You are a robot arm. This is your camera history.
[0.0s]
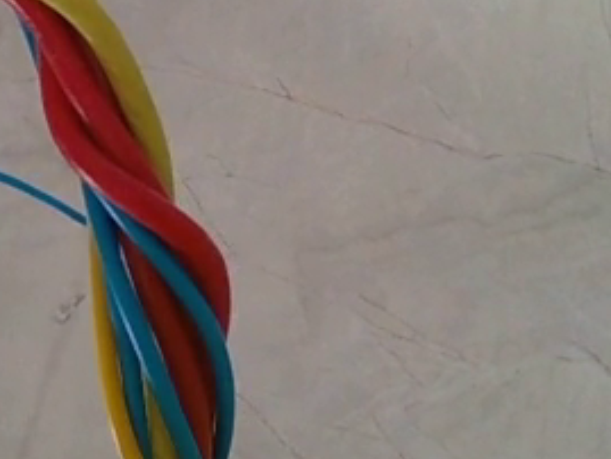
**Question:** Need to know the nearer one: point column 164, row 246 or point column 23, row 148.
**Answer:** Depth-wise, of point column 164, row 246 and point column 23, row 148, the nearer is point column 164, row 246.

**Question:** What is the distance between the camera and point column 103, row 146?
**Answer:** The estimated depth of point column 103, row 146 from the camera is 77 mm.

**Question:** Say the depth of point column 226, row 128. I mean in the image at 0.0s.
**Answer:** From the lens, point column 226, row 128 is about 269 mm away.

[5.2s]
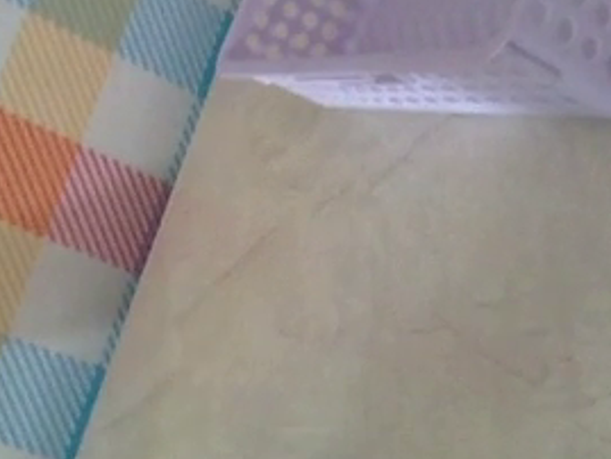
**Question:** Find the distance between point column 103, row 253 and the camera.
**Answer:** The depth at point column 103, row 253 is 772 mm.

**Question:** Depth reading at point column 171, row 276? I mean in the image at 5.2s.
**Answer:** The camera sees point column 171, row 276 at a depth of 685 mm.

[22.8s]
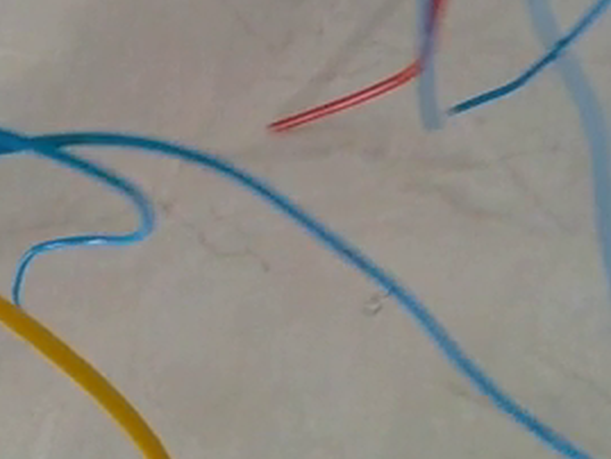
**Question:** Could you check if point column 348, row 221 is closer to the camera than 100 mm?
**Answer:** nope

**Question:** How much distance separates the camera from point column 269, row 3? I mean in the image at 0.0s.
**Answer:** The range from the camera to point column 269, row 3 is 279 mm.

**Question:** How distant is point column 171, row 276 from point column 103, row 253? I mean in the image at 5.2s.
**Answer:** The 3D distance between point column 103, row 253 and point column 171, row 276 comes to 115 mm.

